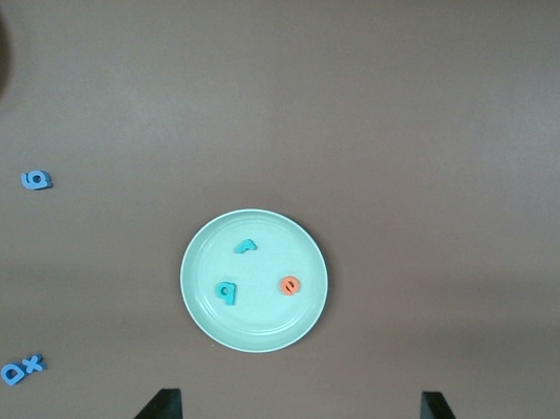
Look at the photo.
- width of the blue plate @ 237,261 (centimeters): 19.8
